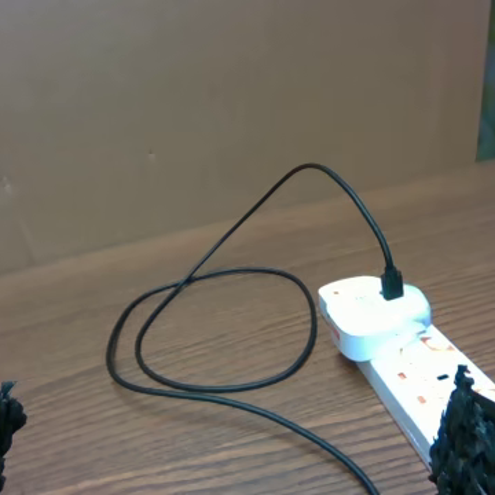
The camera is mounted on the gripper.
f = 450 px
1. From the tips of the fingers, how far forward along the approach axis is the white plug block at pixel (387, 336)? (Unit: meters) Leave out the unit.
0.182
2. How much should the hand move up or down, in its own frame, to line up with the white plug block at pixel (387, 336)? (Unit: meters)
down by 0.113
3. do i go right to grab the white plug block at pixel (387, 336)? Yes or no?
Yes.
